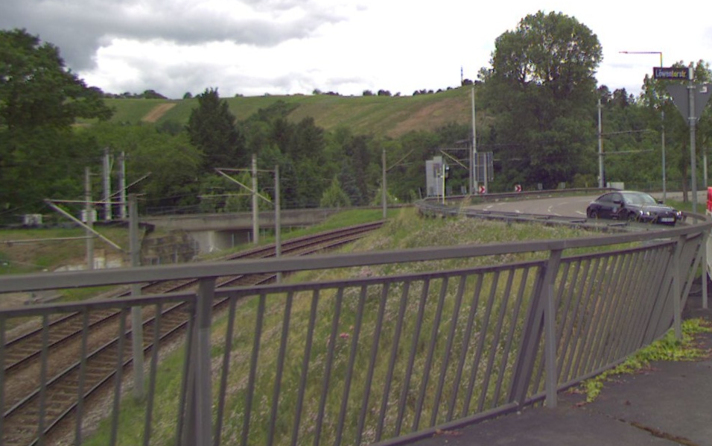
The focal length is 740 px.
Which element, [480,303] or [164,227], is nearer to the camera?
[480,303]

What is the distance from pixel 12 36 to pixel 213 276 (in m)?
52.3

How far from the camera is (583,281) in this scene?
10.5 meters

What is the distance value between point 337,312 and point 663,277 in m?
13.8

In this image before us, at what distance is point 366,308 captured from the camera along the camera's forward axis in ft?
59.7

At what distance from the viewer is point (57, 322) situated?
110 ft

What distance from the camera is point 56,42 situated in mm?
84374

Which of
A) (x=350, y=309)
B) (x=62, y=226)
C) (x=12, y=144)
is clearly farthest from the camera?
(x=12, y=144)

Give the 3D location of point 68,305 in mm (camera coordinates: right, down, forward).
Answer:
(-12682, 3484, 36132)

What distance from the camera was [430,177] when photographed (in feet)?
165

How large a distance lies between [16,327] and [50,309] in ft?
10.5

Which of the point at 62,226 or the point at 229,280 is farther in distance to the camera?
the point at 62,226

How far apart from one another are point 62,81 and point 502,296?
78336 millimetres

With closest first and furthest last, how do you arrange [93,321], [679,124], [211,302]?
[93,321]
[211,302]
[679,124]

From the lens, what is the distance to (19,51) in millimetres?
76932

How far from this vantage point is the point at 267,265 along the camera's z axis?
149 ft

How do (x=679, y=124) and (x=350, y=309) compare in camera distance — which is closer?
(x=350, y=309)

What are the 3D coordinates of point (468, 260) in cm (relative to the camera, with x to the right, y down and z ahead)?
(257, 83, 1667)

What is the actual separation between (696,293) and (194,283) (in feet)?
113

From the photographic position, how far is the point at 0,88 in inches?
2990

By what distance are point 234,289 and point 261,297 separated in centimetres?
401

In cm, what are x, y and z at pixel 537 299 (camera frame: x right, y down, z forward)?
(282, 114, 1124)

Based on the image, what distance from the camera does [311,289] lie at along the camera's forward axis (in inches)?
1080
